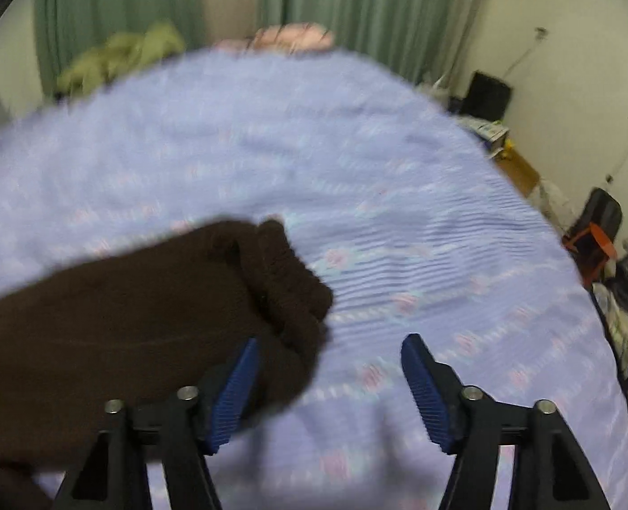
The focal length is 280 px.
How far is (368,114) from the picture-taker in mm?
448

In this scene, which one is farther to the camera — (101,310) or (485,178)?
(485,178)

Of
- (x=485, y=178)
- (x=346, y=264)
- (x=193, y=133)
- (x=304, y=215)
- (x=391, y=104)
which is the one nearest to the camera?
(x=346, y=264)

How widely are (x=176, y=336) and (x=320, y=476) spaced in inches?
4.95

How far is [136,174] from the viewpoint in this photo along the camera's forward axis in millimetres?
278

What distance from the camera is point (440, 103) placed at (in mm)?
1745

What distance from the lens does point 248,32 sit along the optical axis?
1318 millimetres

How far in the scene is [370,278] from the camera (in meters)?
0.23

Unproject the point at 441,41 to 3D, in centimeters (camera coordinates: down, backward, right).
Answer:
(-167.2, -148.4, 94.8)

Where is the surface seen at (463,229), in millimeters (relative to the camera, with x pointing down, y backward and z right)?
(-31, -284, 171)

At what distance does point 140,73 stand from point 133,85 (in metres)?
0.18

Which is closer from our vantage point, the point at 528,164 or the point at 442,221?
the point at 442,221

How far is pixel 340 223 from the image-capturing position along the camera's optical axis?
0.849 feet

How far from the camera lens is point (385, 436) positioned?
149mm

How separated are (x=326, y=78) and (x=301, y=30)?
487 millimetres

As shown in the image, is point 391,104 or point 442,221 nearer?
point 442,221

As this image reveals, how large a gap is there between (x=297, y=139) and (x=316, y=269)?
0.21m

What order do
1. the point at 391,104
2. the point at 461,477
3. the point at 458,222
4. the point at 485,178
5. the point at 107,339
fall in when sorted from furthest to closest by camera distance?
1. the point at 391,104
2. the point at 485,178
3. the point at 458,222
4. the point at 107,339
5. the point at 461,477

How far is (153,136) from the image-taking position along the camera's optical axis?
33.2 cm

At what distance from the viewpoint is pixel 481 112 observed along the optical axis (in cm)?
157.7

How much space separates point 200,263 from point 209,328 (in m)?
0.05

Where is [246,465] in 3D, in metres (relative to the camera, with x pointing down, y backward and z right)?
(0.129, -0.131, -0.044)

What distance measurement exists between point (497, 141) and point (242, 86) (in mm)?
1693
